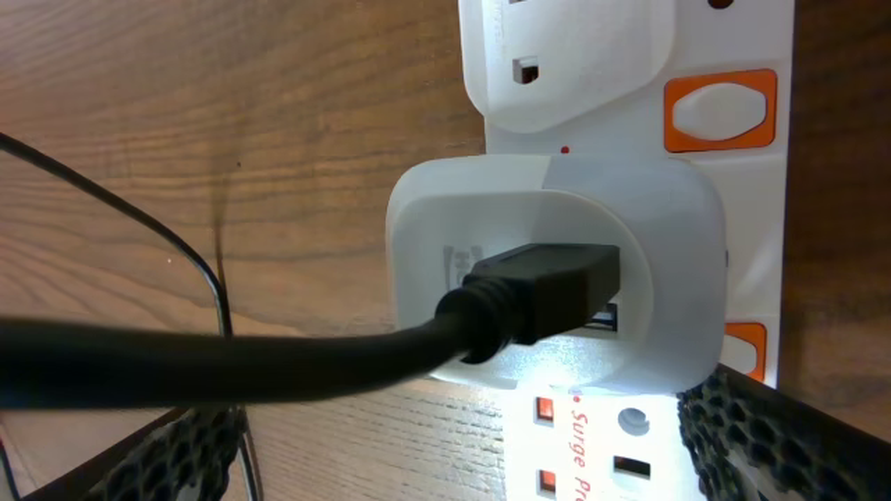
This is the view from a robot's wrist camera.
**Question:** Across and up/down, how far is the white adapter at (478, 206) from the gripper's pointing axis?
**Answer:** 0.7 centimeters right and 4.3 centimeters up

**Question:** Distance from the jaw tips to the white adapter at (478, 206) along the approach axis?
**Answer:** 0.9 centimeters

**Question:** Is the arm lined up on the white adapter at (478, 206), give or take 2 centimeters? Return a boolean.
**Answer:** False

